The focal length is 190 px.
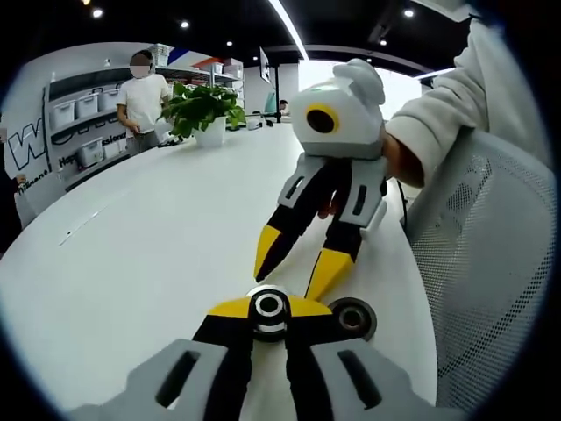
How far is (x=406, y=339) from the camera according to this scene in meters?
0.096

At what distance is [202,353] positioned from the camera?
0.050 m

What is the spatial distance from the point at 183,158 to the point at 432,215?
698mm

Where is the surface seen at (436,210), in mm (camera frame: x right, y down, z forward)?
(222, -4, 187)

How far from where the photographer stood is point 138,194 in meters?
0.339

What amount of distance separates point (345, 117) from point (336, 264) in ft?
0.347

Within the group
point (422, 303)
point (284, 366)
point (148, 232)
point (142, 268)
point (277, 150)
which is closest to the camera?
point (284, 366)

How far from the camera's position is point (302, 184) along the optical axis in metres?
0.170

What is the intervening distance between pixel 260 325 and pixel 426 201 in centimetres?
26.7

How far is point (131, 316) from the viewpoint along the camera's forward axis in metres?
0.112

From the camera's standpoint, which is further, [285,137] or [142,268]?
[285,137]

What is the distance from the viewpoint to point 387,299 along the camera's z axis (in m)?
0.134

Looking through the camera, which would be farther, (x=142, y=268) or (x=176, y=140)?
(x=176, y=140)

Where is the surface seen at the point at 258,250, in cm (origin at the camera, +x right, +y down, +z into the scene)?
(-1.6, 3.2, 16.0)

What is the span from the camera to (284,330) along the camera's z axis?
0.107 m

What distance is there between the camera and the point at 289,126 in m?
1.331

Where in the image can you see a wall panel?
[22, 146]

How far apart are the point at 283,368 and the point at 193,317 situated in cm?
8.3
